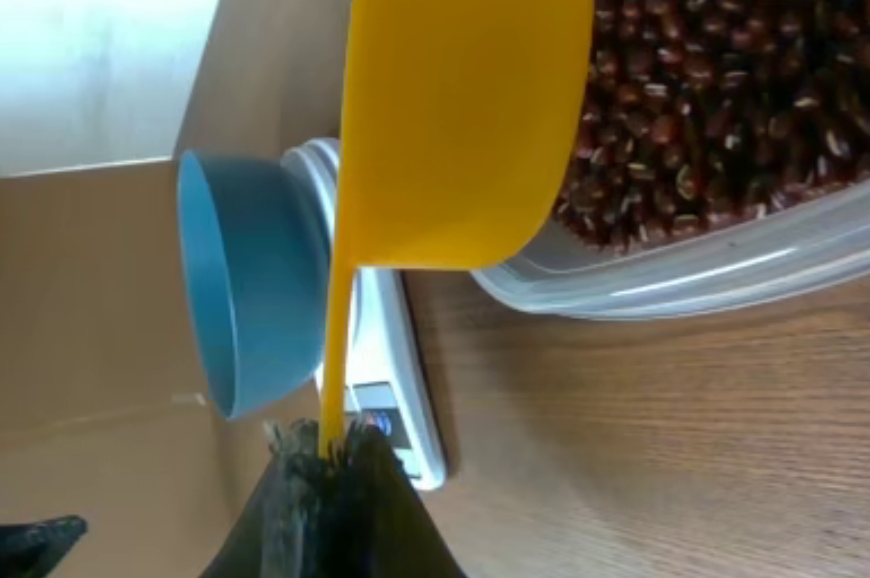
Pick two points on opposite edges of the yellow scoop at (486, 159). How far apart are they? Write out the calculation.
True span ≈ 3.1 cm
Edges: (342, 141), (564, 169)
Apparent span = √((564 − 342)² + (169 − 141)²) = 224 px
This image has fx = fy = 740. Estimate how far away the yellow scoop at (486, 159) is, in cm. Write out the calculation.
Distance = focal length × true span / apparent span = 740 × 3.1 / 224 = 10.2 cm
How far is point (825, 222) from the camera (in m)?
0.11
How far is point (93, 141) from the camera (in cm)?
116.4
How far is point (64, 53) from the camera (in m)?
0.86
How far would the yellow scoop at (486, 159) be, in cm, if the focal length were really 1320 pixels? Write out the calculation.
Distance = focal length × true span / apparent span = 1320 × 3.1 / 224 = 18.3 cm
